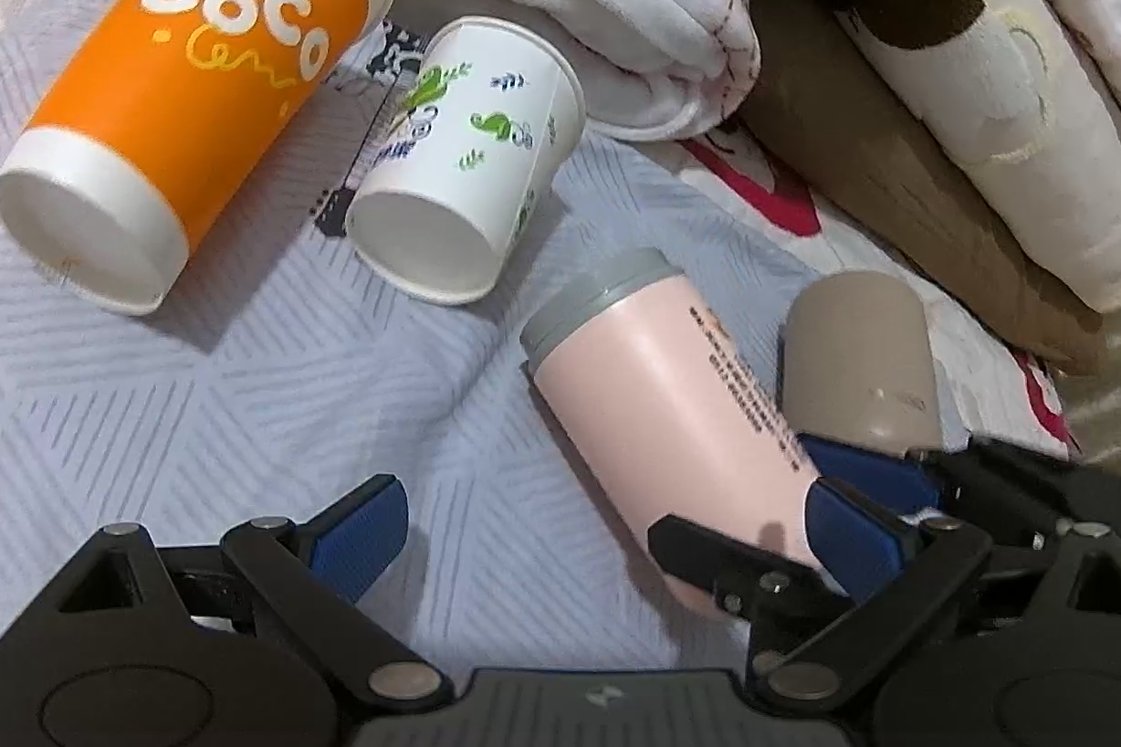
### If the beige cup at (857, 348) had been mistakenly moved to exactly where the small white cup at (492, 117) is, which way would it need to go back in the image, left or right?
right

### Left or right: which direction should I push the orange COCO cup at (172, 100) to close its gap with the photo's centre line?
right

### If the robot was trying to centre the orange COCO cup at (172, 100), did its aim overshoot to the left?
no

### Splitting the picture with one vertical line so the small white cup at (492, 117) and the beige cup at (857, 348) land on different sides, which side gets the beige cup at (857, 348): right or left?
right

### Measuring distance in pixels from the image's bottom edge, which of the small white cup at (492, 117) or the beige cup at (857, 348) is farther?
the small white cup

